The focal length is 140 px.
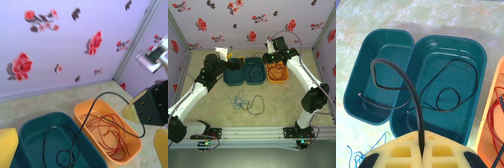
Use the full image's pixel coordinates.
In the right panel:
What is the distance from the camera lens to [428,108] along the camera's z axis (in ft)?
1.096

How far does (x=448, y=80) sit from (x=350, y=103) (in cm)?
26.9

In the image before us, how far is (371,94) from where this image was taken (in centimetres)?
40.9

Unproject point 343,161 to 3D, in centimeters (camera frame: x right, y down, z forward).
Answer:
(-22.7, 22.8, 39.6)

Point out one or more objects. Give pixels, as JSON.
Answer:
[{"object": "black cable", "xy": [418, 130]}]

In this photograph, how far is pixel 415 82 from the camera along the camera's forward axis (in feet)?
1.167

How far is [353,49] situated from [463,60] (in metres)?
0.384

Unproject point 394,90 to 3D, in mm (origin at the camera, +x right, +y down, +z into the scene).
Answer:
(-72, 18, 384)

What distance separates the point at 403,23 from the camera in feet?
1.424

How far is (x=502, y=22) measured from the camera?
32.8cm

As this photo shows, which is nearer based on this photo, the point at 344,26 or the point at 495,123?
the point at 495,123

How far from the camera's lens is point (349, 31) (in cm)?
51.9

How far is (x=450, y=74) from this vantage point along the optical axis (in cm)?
33.8

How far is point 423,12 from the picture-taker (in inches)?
16.40

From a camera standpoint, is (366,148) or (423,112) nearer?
(423,112)

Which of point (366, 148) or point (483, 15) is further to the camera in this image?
point (366, 148)

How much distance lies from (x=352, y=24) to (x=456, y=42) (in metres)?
0.429

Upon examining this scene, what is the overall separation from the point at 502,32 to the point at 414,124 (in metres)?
0.306
